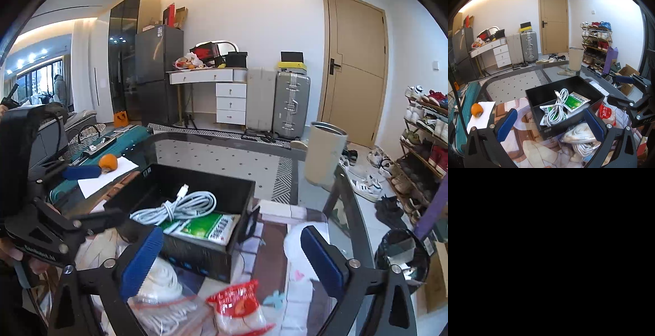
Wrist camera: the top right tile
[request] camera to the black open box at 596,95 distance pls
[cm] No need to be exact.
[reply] 19 centimeters
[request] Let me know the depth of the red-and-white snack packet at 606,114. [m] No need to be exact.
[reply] 0.18 meters
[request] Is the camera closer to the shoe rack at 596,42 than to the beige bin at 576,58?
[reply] no
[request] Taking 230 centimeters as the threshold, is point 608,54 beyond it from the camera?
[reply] no
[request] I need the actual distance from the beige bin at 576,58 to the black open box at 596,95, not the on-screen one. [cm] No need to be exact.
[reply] 26 centimeters
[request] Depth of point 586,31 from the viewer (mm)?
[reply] 1232 millimeters
